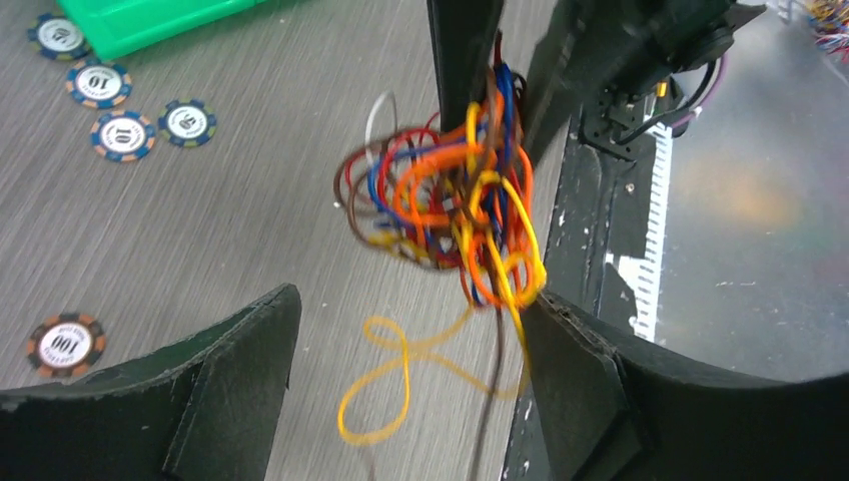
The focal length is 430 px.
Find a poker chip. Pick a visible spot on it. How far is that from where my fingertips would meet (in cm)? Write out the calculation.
Where the fingertips would meet: at (415, 295), depth ≈ 14.9 cm
Poker chip: at (66, 345), depth ≈ 27.2 cm
Ahead = object depth − fingertip depth = 27.2 − 14.9 = 12.3 cm
Right of the fingertips ≈ -22.4 cm
Down from the fingertips ≈ 4.7 cm
Total distance = √(ahead² + right² + down²) = √(12.3² + (-22.4)² + 4.7²) = 26.0 cm
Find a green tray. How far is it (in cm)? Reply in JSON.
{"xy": [125, 25], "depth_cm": 29.6}
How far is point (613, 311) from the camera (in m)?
0.402
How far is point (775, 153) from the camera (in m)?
0.535
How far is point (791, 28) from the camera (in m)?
0.617
